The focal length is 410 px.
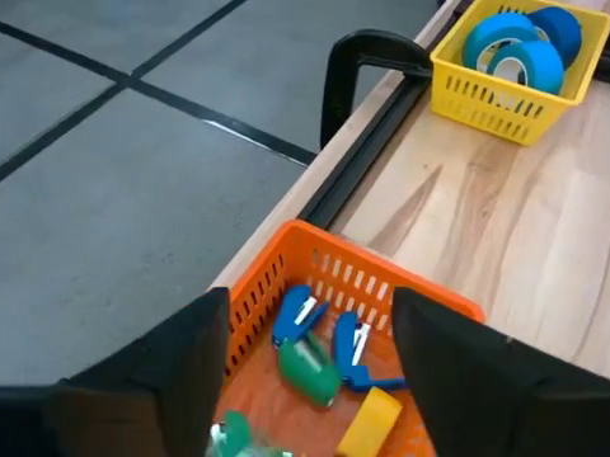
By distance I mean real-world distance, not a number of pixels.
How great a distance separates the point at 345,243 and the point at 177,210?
4.123 feet

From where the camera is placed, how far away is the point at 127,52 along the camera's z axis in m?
1.97

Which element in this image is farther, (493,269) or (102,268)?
(102,268)

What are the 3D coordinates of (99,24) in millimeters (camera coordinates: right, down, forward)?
(-1101, -1095, 2127)

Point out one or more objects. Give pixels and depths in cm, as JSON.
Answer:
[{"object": "orange bin", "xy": [286, 248], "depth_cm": 23.6}, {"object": "black clamp", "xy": [356, 64], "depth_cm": 39.7}]

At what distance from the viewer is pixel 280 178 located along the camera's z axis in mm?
1490

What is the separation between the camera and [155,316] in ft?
3.79

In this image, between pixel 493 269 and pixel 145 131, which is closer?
pixel 493 269

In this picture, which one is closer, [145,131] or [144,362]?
[144,362]

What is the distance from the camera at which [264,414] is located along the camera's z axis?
0.22m

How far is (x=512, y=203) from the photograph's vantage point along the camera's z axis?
1.059 feet

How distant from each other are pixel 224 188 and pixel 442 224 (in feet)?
4.00

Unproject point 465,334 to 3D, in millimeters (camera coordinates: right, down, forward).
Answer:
(30, 20, 79)

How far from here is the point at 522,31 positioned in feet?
1.17

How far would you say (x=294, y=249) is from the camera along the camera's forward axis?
24.0 centimetres

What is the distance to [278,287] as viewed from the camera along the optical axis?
24.9 cm

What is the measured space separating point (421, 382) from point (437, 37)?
449mm

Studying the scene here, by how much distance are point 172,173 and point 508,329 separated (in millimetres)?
1405
